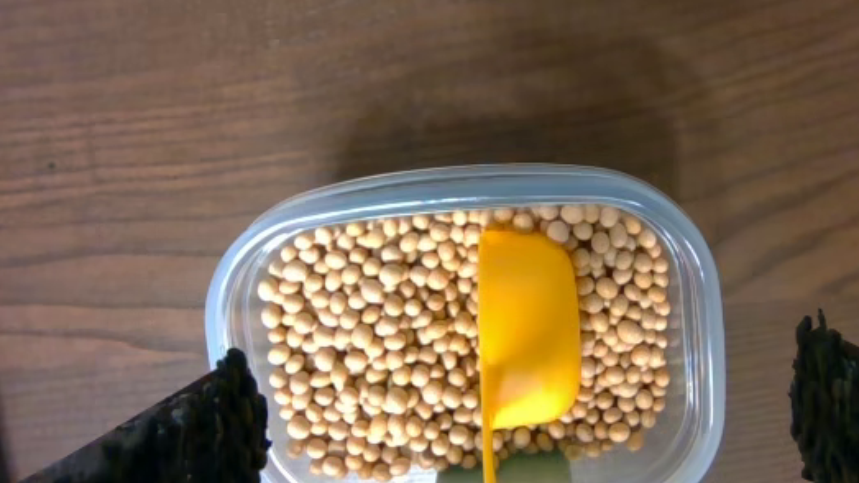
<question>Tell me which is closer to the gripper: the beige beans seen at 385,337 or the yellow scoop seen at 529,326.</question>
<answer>yellow scoop</answer>
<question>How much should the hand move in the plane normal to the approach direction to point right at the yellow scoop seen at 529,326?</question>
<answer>right by 0.6 cm / down by 3.2 cm</answer>
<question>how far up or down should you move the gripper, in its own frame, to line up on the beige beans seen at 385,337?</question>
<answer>down by 4.6 cm</answer>
